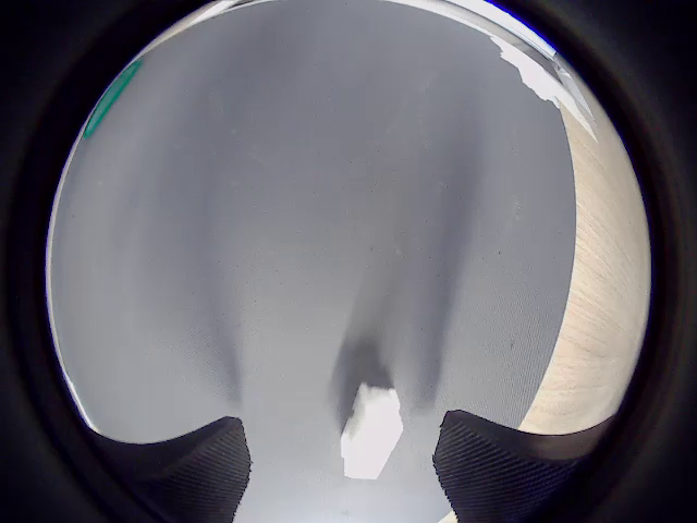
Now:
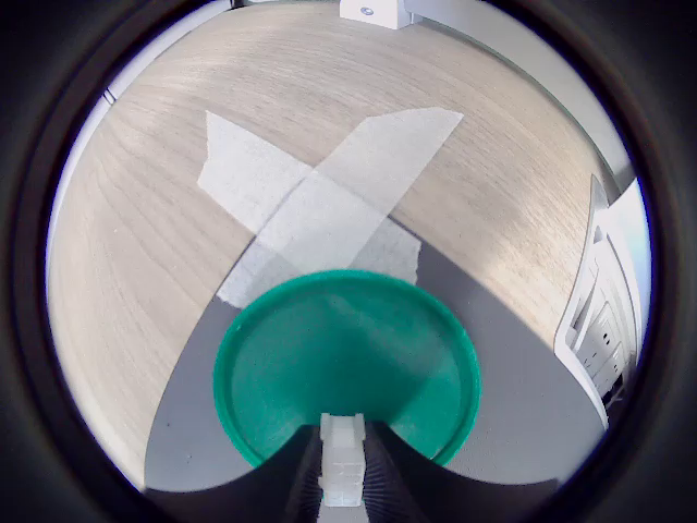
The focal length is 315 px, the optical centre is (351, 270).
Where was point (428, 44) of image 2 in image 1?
out of view
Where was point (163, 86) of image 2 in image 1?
out of view
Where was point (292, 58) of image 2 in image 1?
out of view
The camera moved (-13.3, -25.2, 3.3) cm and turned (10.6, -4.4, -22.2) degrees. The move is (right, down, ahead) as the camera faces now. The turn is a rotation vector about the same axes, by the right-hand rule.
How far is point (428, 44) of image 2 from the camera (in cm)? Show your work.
Same point in image 1: out of view, so can't triangulate
Estimated depth ≈ 11.4 cm
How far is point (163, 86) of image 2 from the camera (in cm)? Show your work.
Same point in image 1: out of view, so can't triangulate
Estimated depth ≈ 11.9 cm
